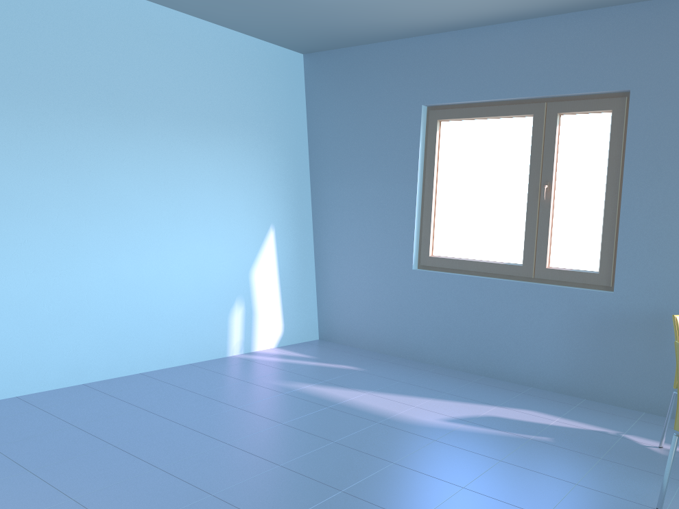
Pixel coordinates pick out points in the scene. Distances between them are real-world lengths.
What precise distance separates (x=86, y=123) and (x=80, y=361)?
146cm

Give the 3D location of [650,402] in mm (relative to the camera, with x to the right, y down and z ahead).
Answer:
(1904, 905, 3731)

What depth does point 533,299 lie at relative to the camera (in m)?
4.16

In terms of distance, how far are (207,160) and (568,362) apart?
2.89 meters

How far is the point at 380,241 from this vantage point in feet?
16.2

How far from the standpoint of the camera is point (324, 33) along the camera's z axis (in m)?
4.69

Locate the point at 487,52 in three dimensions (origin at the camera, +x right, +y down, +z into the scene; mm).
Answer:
(1053, -1432, 4308)

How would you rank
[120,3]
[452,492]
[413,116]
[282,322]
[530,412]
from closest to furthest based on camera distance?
[452,492] < [530,412] < [120,3] < [413,116] < [282,322]

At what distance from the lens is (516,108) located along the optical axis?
13.9 ft

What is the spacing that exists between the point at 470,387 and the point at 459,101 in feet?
6.72

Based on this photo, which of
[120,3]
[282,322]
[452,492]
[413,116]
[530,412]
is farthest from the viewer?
[282,322]

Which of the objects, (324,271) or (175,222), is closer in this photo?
(175,222)

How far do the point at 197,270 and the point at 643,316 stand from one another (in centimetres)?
296

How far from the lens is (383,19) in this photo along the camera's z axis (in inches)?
169

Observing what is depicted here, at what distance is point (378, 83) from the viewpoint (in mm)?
4886

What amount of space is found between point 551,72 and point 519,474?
262 centimetres

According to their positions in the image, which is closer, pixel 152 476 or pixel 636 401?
pixel 152 476

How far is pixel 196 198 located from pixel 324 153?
4.43ft

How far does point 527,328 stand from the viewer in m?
4.19

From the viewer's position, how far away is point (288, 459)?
9.16 ft

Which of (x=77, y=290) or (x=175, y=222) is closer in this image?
(x=77, y=290)

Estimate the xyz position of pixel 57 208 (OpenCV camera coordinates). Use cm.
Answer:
(-165, -27, 357)

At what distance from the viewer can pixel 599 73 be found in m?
3.85
